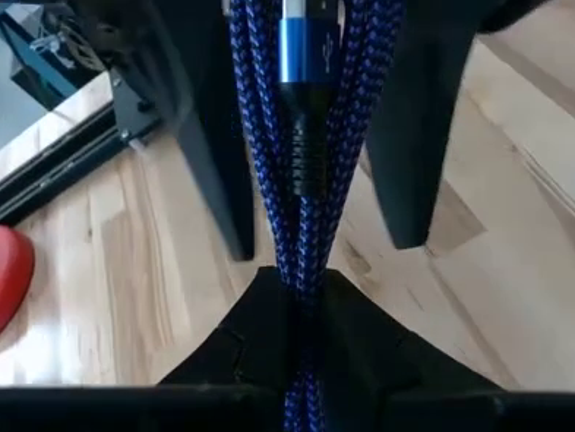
| the surface at x=18, y=144/the surface at x=427, y=403 farther from lens | The surface at x=18, y=144 |
| the surface at x=6, y=183 ↔ the surface at x=427, y=403 distance | 666 mm |
| farther of the surface at x=114, y=13 and the surface at x=386, y=331 | The surface at x=114, y=13 |
| closer: the surface at x=512, y=204 or the surface at x=6, y=183 | The surface at x=512, y=204 |
| the surface at x=414, y=185 depth (from camera) | 120 mm |
| the surface at x=512, y=204–the surface at x=386, y=331 distance | 271 mm |
